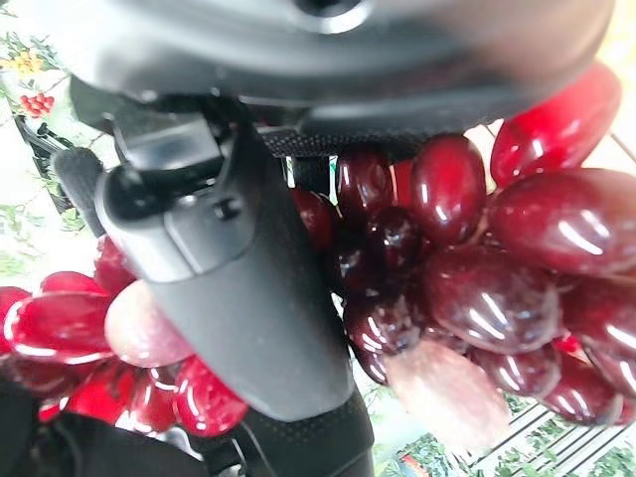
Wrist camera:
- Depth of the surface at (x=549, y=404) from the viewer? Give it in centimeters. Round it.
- 9 centimeters
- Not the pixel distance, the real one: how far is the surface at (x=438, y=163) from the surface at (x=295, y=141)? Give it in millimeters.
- 38 millimeters
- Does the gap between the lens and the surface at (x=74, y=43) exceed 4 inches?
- no
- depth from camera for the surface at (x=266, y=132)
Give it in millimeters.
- 70 millimeters
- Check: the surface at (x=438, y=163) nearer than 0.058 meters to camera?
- no
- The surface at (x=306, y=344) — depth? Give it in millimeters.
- 75 millimeters
